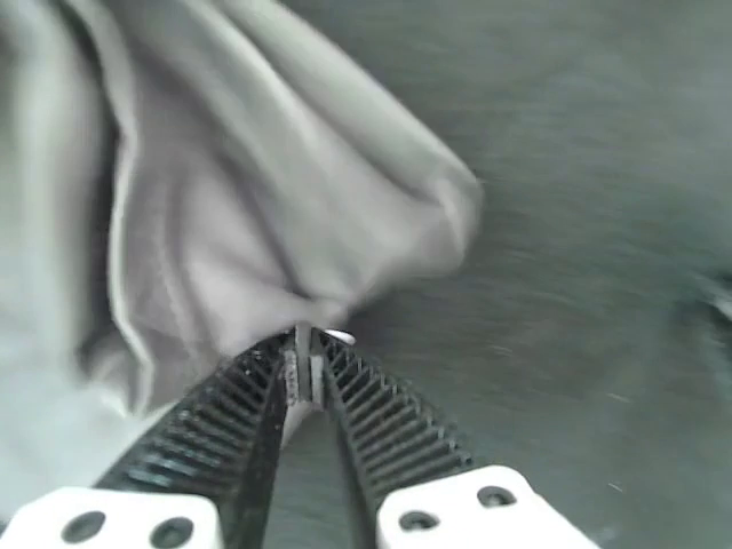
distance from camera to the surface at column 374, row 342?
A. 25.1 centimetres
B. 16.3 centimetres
B
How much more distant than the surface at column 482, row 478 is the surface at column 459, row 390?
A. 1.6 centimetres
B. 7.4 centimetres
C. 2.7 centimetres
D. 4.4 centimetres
B
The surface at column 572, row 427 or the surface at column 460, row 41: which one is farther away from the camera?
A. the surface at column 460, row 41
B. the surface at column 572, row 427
B
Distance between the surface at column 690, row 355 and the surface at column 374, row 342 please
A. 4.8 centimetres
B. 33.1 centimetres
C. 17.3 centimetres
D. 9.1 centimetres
D
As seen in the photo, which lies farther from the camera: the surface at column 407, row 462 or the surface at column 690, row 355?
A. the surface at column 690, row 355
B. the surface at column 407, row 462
A
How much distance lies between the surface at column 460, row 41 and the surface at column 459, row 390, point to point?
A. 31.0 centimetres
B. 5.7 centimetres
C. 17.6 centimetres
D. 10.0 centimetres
D
